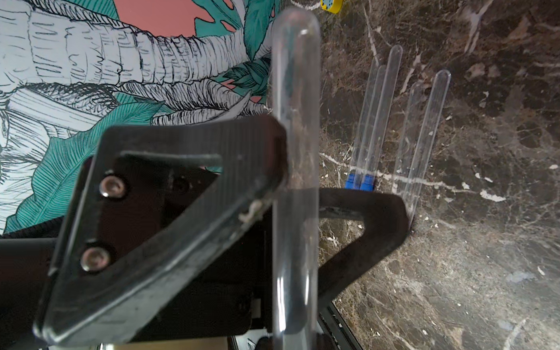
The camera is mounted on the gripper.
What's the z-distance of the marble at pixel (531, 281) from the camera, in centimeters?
Approximately 18.9 centimeters.
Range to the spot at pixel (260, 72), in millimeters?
Approximately 704 millimeters.
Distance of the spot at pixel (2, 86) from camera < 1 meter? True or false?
True.
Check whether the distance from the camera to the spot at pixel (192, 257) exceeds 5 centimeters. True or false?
True.
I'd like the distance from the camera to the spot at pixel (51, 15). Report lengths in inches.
Approximately 20.5 inches.
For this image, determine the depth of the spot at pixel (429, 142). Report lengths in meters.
Approximately 0.271 meters.
